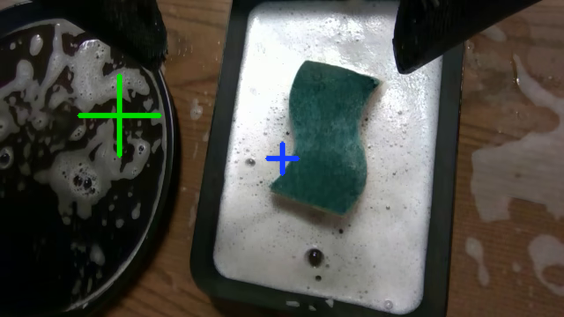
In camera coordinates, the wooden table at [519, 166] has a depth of 0.223 m.
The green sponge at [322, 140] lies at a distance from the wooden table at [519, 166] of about 0.156 m.
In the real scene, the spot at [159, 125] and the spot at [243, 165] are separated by 0.098 m, point to point.
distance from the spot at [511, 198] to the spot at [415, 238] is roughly 0.080 m
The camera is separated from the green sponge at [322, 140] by 0.228 m.
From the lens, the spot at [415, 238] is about 0.225 m away.
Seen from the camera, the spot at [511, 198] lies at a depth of 0.221 m.
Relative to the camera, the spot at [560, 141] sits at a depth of 0.220 m.
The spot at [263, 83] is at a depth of 0.269 m.
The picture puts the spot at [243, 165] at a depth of 0.263 m.
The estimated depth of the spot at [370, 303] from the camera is 0.226 m.
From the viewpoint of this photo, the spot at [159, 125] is 0.285 m away.
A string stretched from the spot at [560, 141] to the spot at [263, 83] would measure 0.244 m.
